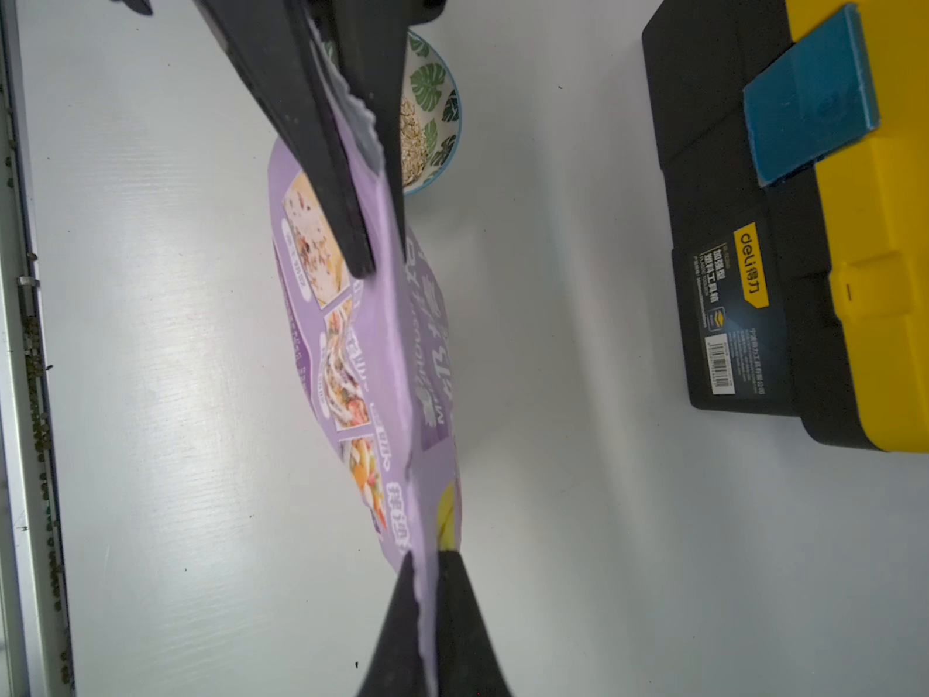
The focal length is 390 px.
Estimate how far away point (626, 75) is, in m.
0.363
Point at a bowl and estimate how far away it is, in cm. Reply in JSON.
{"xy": [430, 106], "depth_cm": 28.5}
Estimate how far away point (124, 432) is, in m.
0.266
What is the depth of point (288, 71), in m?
0.081
